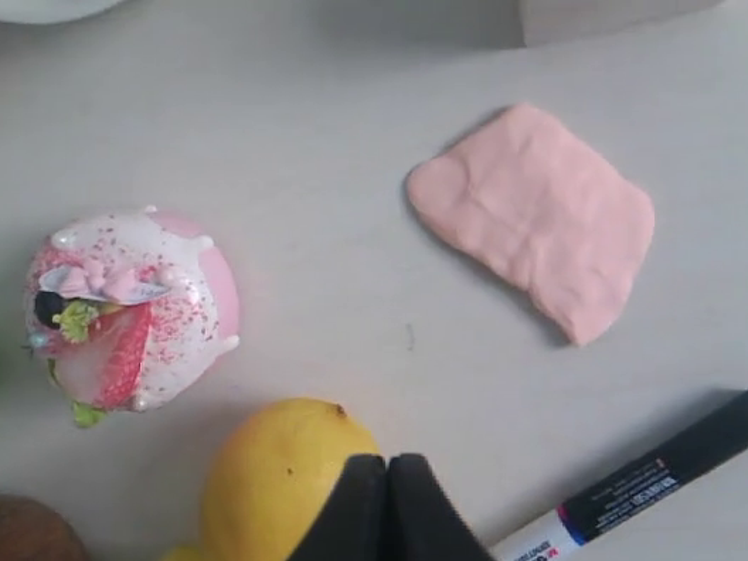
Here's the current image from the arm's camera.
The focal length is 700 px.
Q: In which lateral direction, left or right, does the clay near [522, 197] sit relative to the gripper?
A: Right, I think.
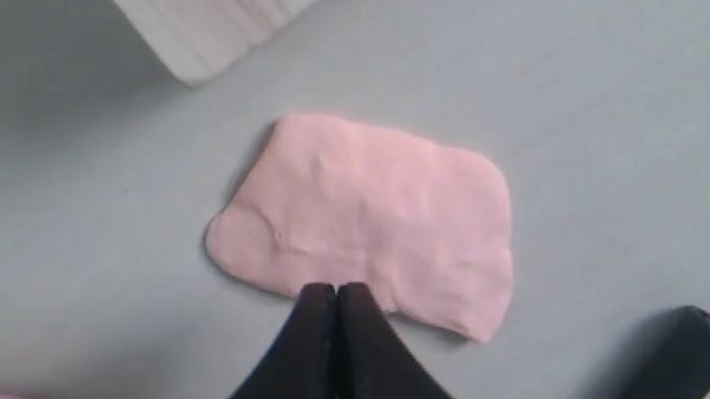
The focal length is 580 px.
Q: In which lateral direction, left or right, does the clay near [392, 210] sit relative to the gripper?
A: Right, I think.
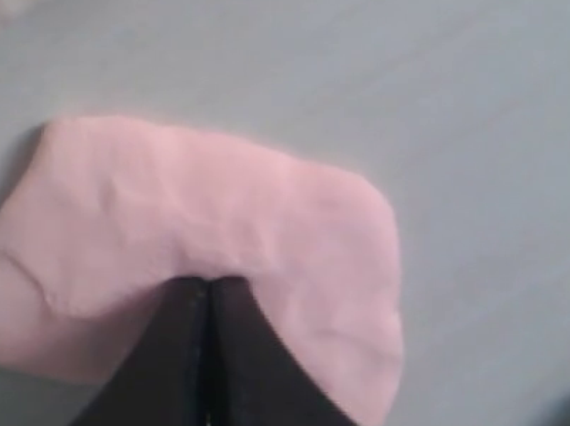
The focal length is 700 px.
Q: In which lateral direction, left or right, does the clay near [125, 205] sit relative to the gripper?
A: Left, I think.
